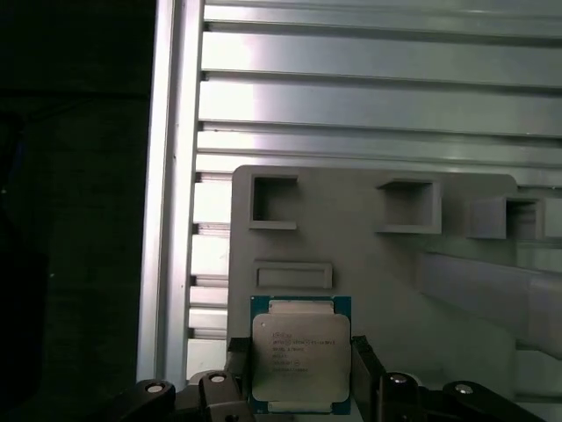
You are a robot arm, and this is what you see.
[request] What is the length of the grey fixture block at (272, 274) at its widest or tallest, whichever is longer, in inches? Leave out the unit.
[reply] 2.2
